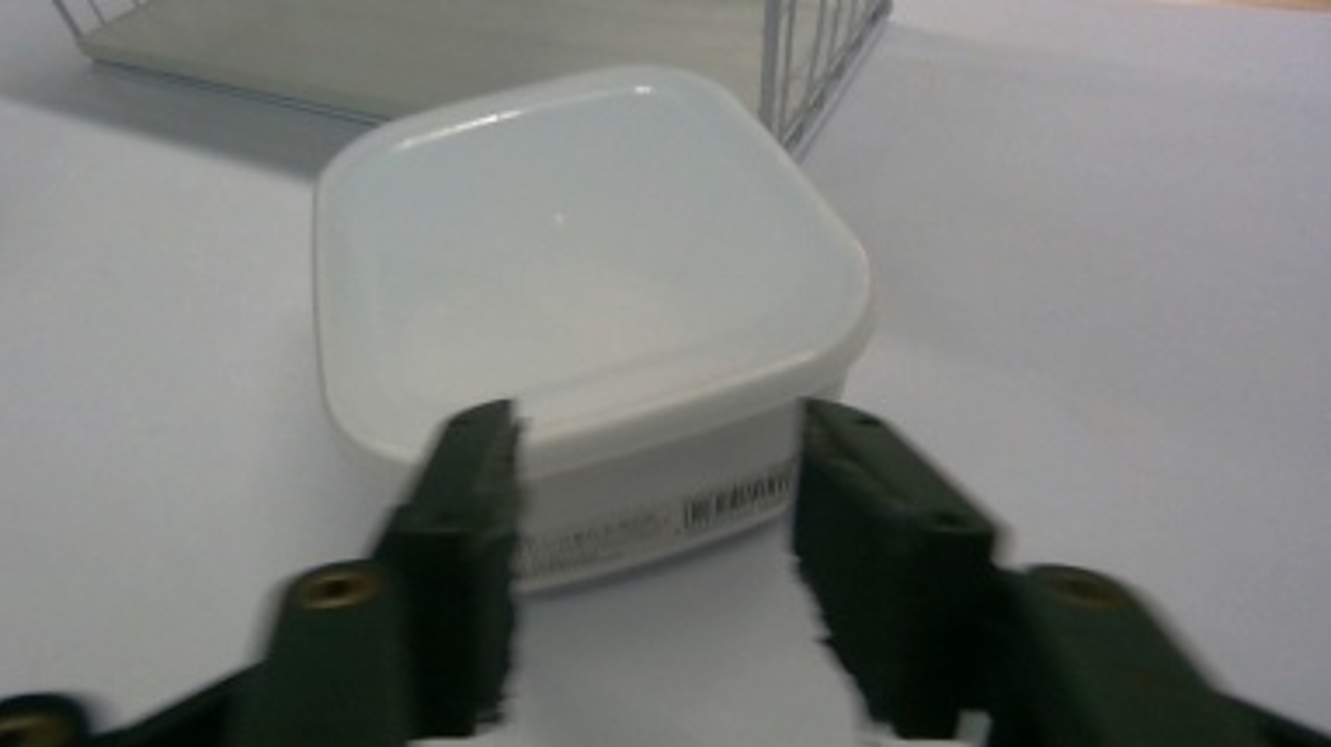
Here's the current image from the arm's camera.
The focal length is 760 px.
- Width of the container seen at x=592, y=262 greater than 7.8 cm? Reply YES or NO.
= YES
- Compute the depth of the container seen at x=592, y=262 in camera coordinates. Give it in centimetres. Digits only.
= 16.3
